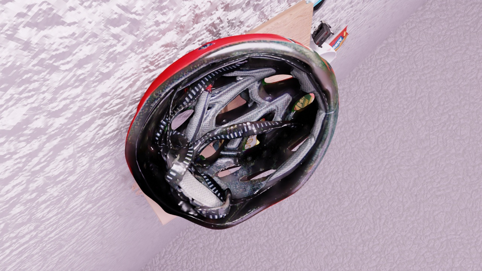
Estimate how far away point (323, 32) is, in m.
0.721
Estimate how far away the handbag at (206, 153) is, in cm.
70.2
